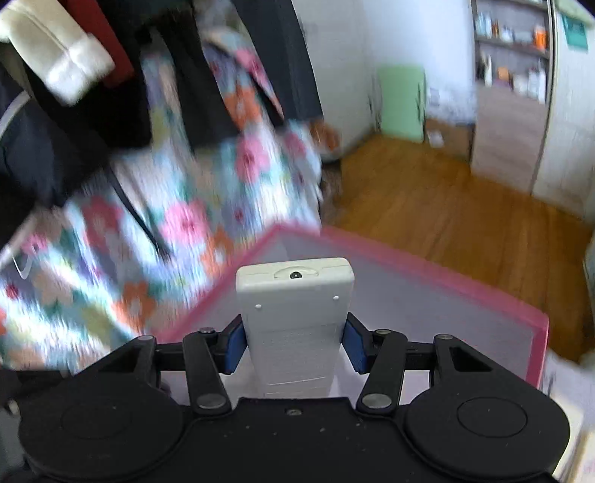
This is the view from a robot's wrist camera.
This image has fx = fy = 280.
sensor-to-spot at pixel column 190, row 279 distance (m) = 0.89
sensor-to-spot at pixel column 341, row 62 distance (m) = 1.58
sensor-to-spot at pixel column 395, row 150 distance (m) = 1.90
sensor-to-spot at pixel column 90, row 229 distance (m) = 0.59
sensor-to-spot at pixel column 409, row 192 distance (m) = 1.52
